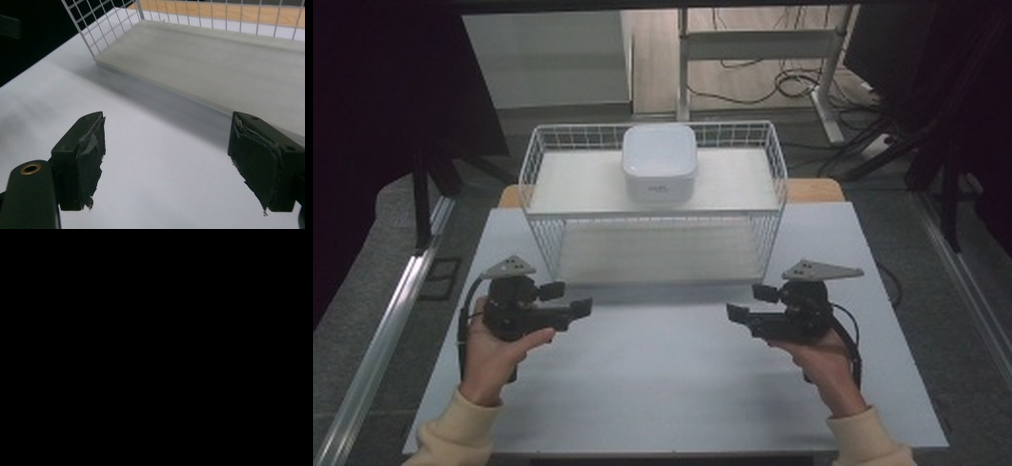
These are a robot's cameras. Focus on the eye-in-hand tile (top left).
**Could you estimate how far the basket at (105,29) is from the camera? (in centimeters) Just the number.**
50.4

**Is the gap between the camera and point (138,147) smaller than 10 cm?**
No.

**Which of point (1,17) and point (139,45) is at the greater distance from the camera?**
point (139,45)

